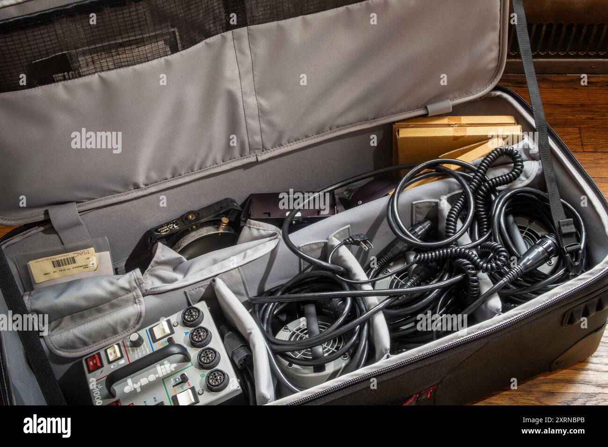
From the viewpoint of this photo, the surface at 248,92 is 128 centimeters away.
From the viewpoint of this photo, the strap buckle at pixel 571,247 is 123 centimeters away.
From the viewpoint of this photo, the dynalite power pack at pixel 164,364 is 117 centimeters away.
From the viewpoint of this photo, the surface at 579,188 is 127 centimeters away.
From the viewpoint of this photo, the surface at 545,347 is 125 centimeters away.
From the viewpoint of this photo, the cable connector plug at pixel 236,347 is 120 centimeters away.
